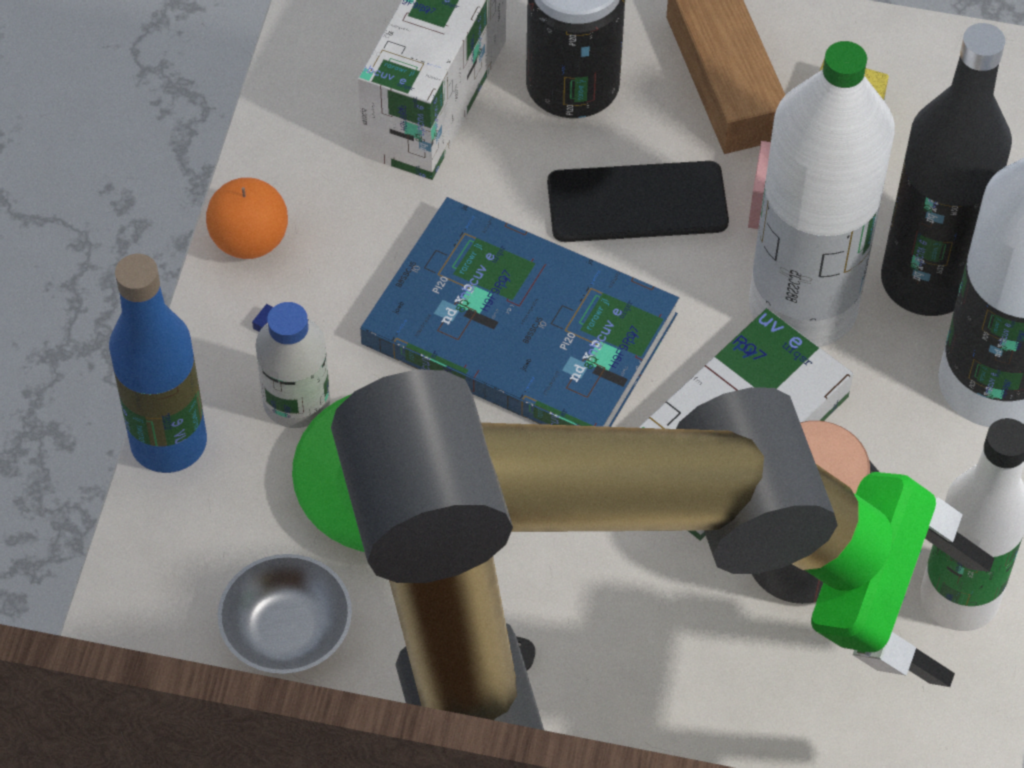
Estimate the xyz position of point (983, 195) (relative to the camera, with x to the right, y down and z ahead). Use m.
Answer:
(0.354, -0.142, 2.088)

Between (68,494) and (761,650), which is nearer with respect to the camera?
(761,650)

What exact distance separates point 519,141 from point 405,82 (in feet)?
0.462

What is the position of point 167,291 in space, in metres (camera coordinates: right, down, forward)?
(-0.403, -0.108, 3.248)

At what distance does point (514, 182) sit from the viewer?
228.6 centimetres

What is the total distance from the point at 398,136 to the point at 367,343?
180mm

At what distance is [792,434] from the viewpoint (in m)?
1.758

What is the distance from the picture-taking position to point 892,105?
2.331 metres

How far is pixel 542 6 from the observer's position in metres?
2.217

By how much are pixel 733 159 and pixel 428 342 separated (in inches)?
12.53

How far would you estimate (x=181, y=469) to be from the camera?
213.8 cm

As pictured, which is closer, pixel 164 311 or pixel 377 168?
pixel 164 311

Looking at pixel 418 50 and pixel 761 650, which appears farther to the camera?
pixel 418 50

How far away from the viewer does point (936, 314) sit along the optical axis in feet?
7.275

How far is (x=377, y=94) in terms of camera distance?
2217 mm

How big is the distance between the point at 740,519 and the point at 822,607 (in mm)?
150

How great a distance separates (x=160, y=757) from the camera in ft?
4.963

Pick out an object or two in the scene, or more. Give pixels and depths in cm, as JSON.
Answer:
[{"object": "phone", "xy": [637, 201], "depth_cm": 226.7}, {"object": "book", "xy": [520, 319], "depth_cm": 218.6}]
